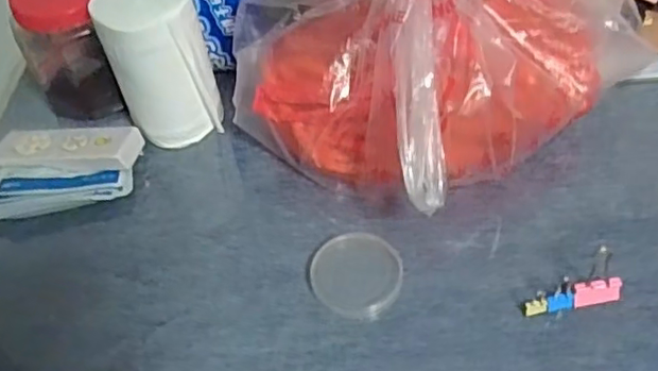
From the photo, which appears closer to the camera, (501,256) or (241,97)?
(501,256)

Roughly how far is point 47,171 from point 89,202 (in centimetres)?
5.3

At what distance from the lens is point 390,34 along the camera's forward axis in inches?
18.15

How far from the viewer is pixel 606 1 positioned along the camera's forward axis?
522 mm

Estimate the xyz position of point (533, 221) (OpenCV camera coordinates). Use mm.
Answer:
(163, 29, 512)

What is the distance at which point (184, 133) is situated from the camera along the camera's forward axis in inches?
23.54

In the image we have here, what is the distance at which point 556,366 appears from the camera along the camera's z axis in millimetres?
429

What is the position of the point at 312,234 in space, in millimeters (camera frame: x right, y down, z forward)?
(-13, 39, 519)

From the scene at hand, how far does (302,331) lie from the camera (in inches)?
18.13

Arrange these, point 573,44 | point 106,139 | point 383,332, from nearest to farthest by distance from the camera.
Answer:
point 383,332
point 573,44
point 106,139

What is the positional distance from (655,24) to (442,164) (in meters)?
0.340

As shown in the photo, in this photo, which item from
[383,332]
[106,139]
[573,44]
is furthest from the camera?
[106,139]

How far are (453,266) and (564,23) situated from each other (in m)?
0.208

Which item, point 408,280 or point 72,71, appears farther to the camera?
point 72,71

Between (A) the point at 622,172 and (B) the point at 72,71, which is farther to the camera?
(B) the point at 72,71

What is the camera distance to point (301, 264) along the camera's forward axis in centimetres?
49.8

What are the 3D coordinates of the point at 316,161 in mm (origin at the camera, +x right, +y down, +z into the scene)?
(-10, -20, 530)

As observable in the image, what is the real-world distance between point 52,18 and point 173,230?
0.803ft

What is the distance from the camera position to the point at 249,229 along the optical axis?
0.529 metres

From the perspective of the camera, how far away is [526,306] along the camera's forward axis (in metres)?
0.451

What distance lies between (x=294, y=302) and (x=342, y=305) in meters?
0.036

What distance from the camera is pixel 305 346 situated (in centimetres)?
45.2

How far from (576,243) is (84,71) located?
47.9 cm
